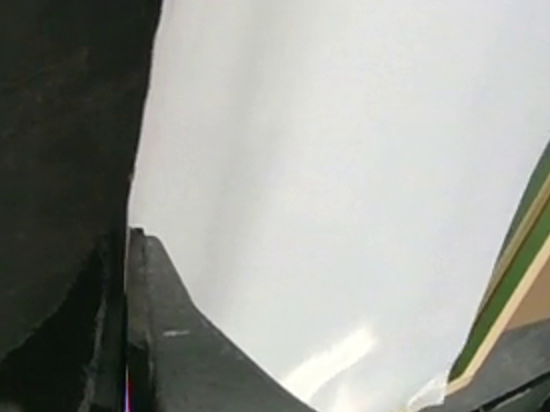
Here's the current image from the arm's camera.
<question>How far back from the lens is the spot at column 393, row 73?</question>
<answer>27.6 centimeters.</answer>
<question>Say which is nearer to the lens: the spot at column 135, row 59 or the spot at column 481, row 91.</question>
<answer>The spot at column 135, row 59.</answer>
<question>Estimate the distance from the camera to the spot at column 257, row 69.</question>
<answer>23.1 centimeters.</answer>
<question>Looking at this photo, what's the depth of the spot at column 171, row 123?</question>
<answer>22.1 centimeters.</answer>
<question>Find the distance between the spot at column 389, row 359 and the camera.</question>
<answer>42.5 centimeters.</answer>
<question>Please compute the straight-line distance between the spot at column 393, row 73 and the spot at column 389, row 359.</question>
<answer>18.8 centimeters.</answer>
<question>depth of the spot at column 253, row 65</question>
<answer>22.8 centimeters.</answer>
